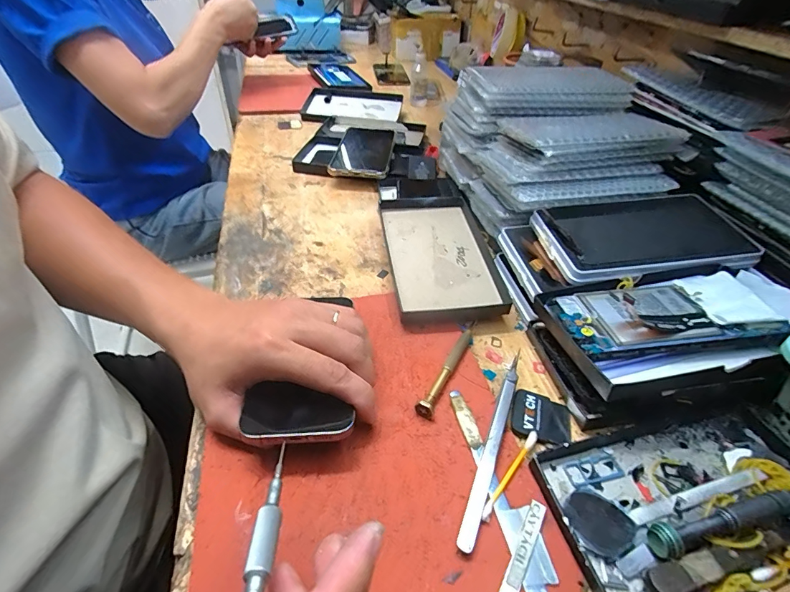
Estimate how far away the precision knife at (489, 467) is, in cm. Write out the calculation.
Opposite edges: (514, 357), (463, 553)
Actual size across the view ≈ 13.6 cm
Apparent size = √((514 − 463)² + (553 − 357)²) = 203 px
Focal length ≈ 410 px
Distance = focal length × actual size / apparent size = 410 × 13.6 / 203 = 27.5 cm
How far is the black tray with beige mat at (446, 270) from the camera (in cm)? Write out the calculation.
Opposite edges: (435, 206), (458, 322)
Actual size across the view ≈ 12.1 cm
Apparent size = √((458 − 435)² + (322 − 206)²) = 118 px
Distance = focal length × actual size / apparent size = 410 × 12.1 / 118 = 42.0 cm
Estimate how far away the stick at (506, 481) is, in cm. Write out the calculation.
Opposite edges: (536, 432), (481, 519)
Actual size across the view ≈ 6.6 cm
Apparent size = √((536 − 481)² + (519 − 432)²) = 103 px
Distance = focal length × actual size / apparent size = 410 × 6.6 / 103 = 26.3 cm
